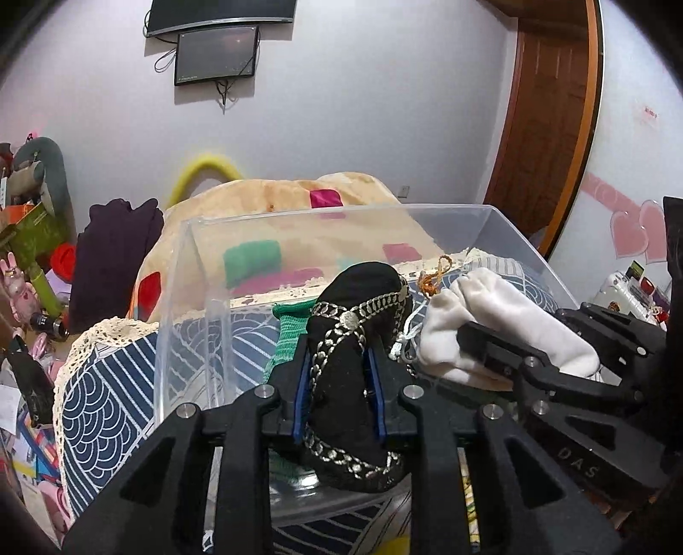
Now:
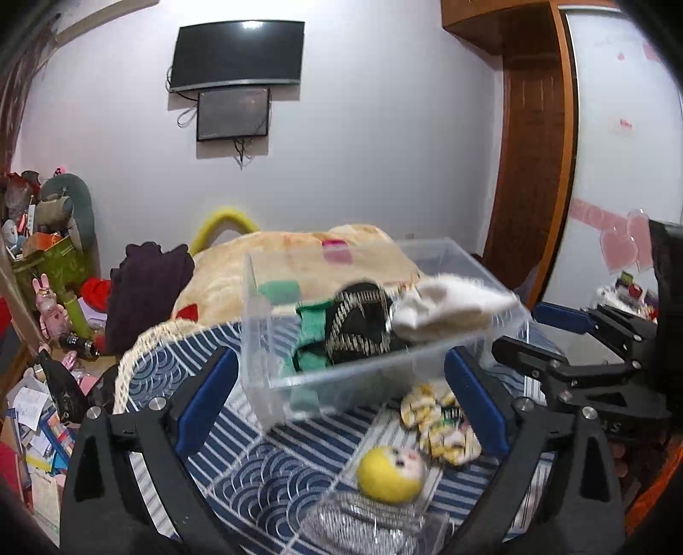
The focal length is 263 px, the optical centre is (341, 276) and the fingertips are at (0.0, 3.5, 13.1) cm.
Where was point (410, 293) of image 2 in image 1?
[449, 299]
